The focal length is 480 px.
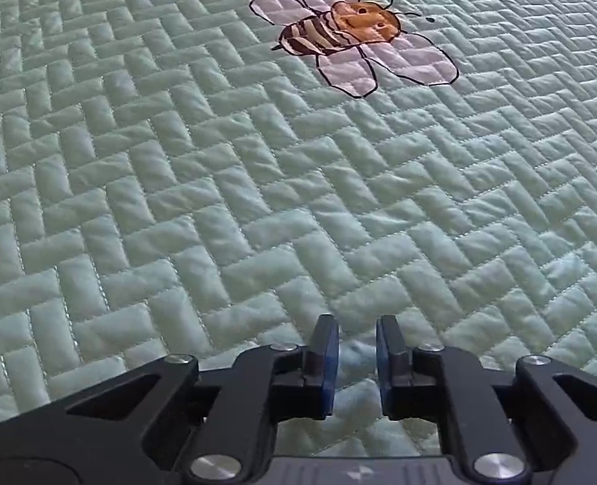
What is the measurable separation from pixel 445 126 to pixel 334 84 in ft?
0.211

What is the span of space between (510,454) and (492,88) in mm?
262

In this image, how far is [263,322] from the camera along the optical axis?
17.7 centimetres

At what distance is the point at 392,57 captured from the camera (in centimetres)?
27.1

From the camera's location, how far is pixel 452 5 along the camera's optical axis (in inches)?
12.59

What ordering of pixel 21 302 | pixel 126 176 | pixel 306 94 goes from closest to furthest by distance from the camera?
pixel 21 302 < pixel 126 176 < pixel 306 94

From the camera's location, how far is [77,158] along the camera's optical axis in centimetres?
20.9

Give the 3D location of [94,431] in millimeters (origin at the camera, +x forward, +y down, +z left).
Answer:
(69, 30, 33)

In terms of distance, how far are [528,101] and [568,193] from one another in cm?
7.6

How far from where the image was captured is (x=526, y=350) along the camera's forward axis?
17.9 centimetres

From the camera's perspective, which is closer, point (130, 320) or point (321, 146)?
point (130, 320)

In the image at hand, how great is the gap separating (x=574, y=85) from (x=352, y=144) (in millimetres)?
188

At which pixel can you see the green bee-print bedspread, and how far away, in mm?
(223, 153), 218 mm

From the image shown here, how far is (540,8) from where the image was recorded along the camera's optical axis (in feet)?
1.115

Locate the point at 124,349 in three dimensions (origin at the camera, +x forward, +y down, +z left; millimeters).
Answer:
(165, 39, 64)

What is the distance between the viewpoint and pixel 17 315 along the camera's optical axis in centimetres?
16.5

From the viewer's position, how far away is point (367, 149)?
0.227 m

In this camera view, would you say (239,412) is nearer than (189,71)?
Yes
